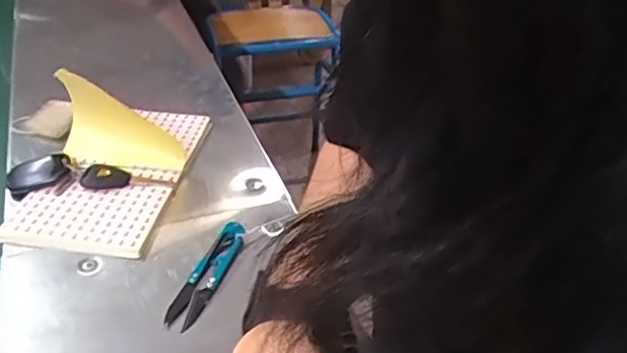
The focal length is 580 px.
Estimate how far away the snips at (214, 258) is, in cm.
44.7
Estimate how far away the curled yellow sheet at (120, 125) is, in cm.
55.2
